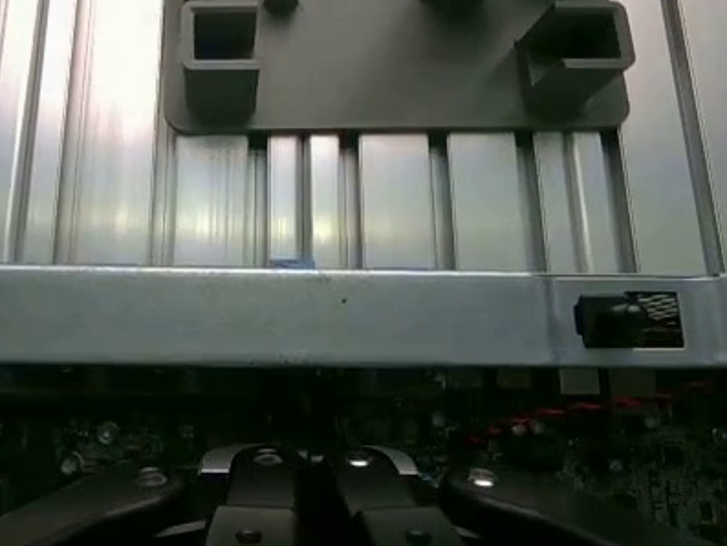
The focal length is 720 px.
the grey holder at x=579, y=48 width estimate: 2.1 inches
